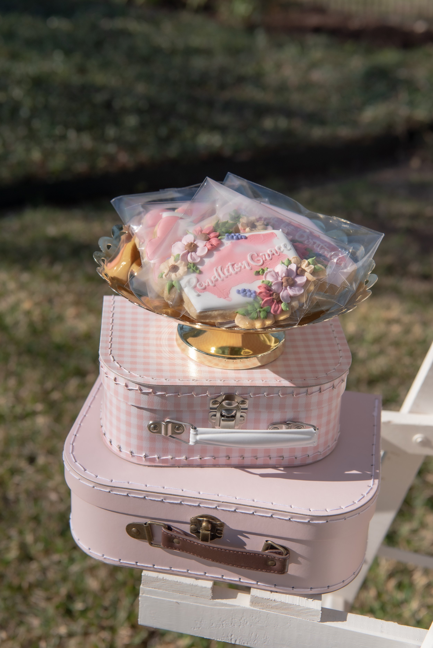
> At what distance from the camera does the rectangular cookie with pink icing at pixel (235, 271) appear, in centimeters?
Somewhere near 77.9cm.
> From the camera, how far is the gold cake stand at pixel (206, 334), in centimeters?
The gold cake stand at pixel (206, 334) sits about 84.5cm away.
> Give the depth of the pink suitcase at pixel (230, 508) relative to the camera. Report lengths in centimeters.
Looks like 83.0cm.
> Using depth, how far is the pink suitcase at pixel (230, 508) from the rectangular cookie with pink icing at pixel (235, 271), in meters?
I get 0.222m.
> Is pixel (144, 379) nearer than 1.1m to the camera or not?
yes
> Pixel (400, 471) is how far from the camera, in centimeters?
Estimated at 100.7cm.
